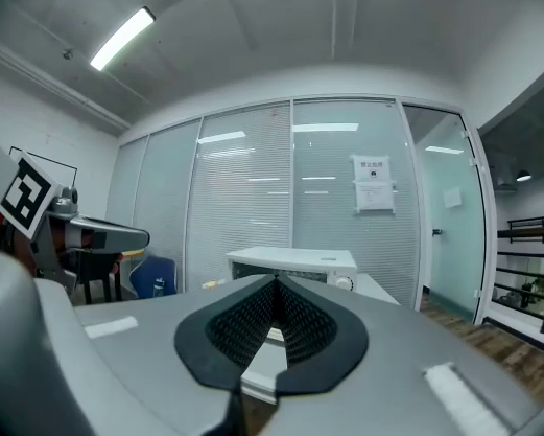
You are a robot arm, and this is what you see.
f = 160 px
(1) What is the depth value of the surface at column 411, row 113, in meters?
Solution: I'd say 1.01 meters.
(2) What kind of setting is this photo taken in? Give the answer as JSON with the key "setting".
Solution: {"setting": "an indoor office or lab room with glass partitions"}
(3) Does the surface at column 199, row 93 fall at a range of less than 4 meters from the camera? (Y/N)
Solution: Y
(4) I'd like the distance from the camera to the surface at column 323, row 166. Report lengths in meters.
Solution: Maybe 1.21 meters.
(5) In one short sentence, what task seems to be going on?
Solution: A gripper seems to be approaching a white oven-like appliance, perhaps to operate it or move something there.
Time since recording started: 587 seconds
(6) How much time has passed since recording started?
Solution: 587 seconds
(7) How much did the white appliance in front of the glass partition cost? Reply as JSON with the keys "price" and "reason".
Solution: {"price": null, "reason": "The photo can't show what the appliance cost."}
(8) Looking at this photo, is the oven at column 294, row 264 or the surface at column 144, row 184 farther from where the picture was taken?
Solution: The surface at column 144, row 184 is farther.
